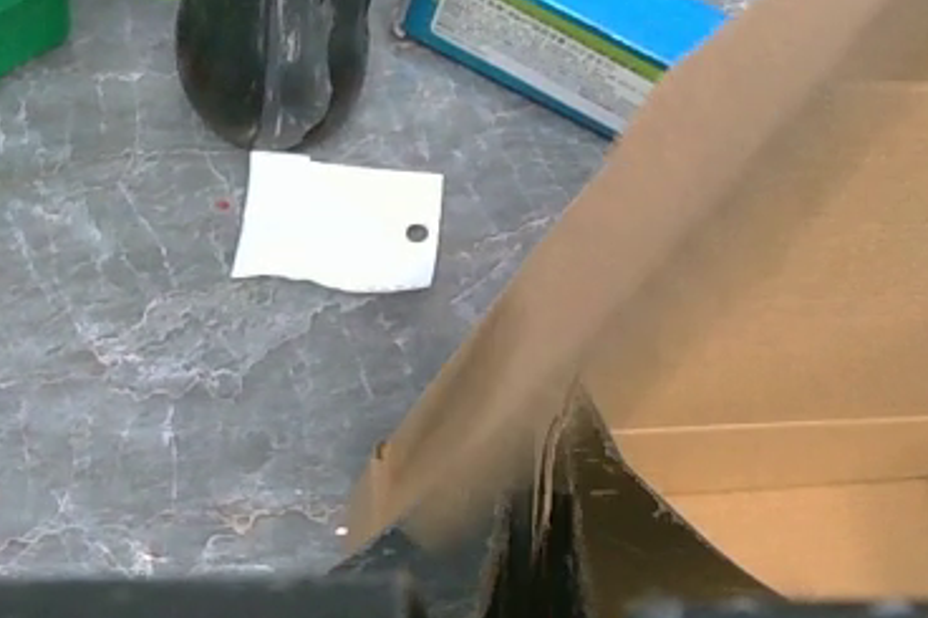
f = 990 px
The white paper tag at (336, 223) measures 6.7 cm across.
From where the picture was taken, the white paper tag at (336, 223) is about 34.2 cm away.
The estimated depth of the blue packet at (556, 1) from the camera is 35.3 cm.
